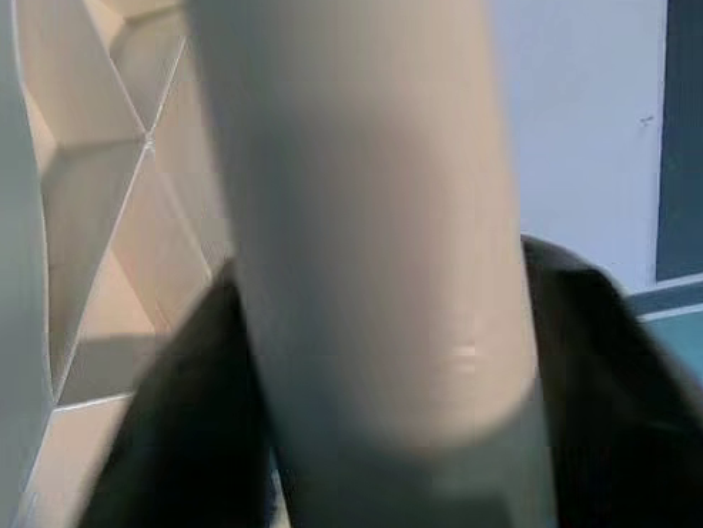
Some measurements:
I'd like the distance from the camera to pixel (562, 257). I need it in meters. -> 0.071 meters
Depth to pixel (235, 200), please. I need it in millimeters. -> 62 millimeters
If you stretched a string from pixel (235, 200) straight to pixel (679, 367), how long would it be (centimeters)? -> 5.1 centimeters
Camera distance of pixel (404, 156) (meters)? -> 0.057 meters
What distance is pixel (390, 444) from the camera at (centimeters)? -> 6.0 centimeters
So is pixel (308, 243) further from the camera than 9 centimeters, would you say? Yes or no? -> no
